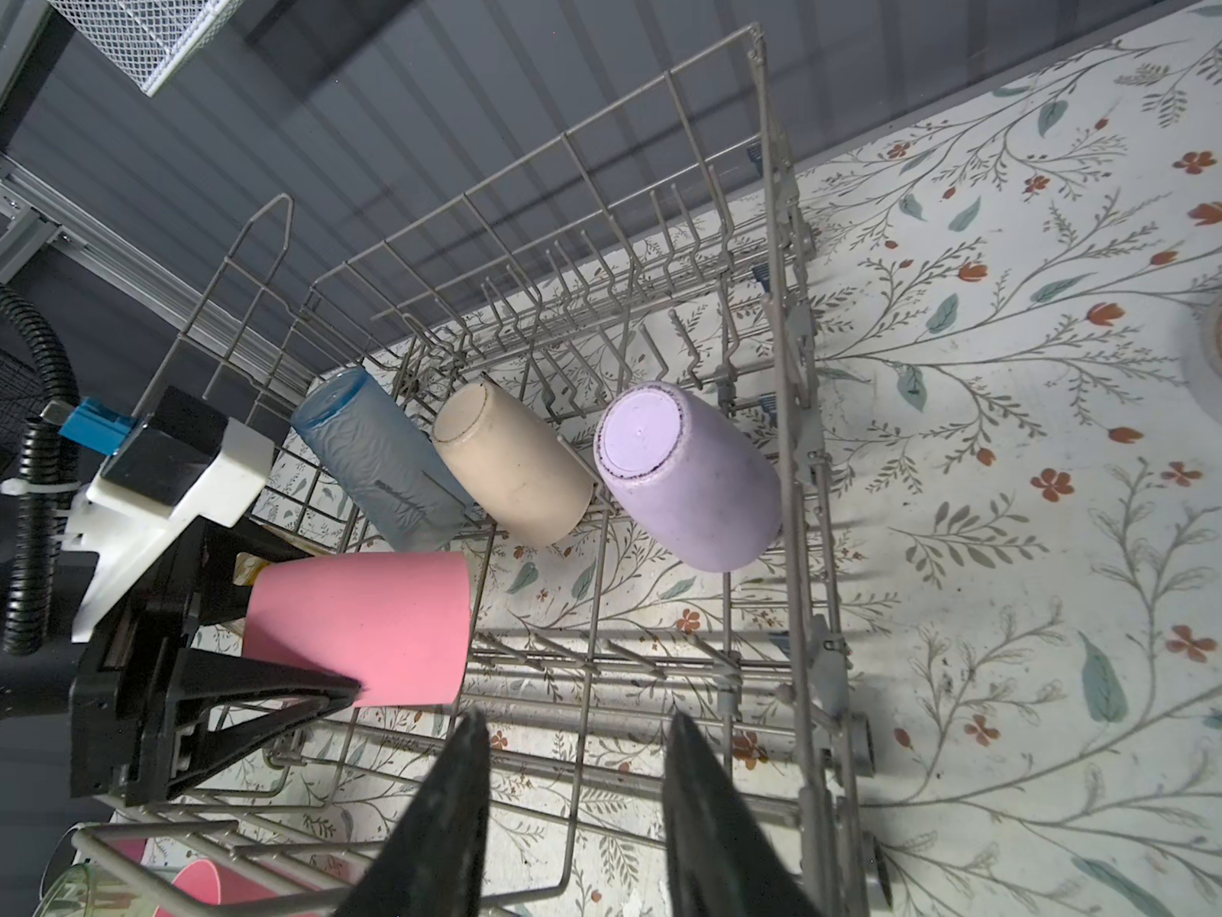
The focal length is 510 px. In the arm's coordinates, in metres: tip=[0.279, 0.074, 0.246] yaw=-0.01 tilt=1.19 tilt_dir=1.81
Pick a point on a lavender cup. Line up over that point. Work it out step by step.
Lavender cup: at (681, 466)
Where the gripper would land: (816, 819)
Offset right in the picture ≈ 0.000 m
Offset up in the picture ≈ 0.115 m
Picture right, in the arm's axes = (cos(yaw), sin(yaw)) = (cos(-0.01), sin(-0.01)) = (1.000, -0.010)
Picture up, in the arm's axes = (-sin(yaw), cos(yaw)) = (0.010, 1.000)
Move = offset right × picture right + offset up × picture up = 0.000 × (1.000, -0.010) + 0.115 × (0.010, 1.000) = (0.001, 0.115) m
Goal = tip + move = (0.279, 0.074) + (0.001, 0.115) = (0.280, 0.189) m
Distance to move = √(0.001² + 0.115²) = 0.115 m
Lined up before moving (within 0.02 m)? 0.115 ≥ 0.02, so no
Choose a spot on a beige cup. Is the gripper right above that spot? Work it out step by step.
Beige cup: at (503, 453)
Where the gripper would land: (816, 819)
Offset right in the picture ≈ -0.117 m
Offset up in the picture ≈ 0.178 m
Picture right, in the arm's axes = (cos(yaw), sin(yaw)) = (cos(-0.01), sin(-0.01)) = (1.000, -0.010)
Picture up, in the arm's axes = (-sin(yaw), cos(yaw)) = (0.010, 1.000)
Move = offset right × picture right + offset up × picture up = -0.117 × (1.000, -0.010) + 0.178 × (0.010, 1.000) = (-0.115, 0.179) m
Goal = tip + move = (0.279, 0.074) + (-0.115, 0.179) = (0.164, 0.253) m
Distance to move = √((-0.115)² + 0.179²) = 0.213 m
Lined up (within 0.02 m)? 0.213 ≥ 0.02, so no
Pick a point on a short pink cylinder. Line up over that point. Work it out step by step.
Short pink cylinder: at (360, 616)
Where the gripper would land: (816, 819)
Offset right in the picture ≈ -0.162 m
Offset up in the picture ≈ 0.075 m
Picture right, in the arm's axes = (cos(yaw), sin(yaw)) = (cos(-0.01), sin(-0.01)) = (1.000, -0.010)
Picture up, in the arm's axes = (-sin(yaw), cos(yaw)) = (0.010, 1.000)
Move = offset right × picture right + offset up × picture up = -0.162 × (1.000, -0.010) + 0.075 × (0.010, 1.000) = (-0.161, 0.077) m
Goal = tip + move = (0.279, 0.074) + (-0.161, 0.077) = (0.118, 0.151) m
Distance to move = √((-0.161)² + 0.077²) = 0.178 m
Lined up before moving (within 0.02 m)? 0.178 ≥ 0.02, so no
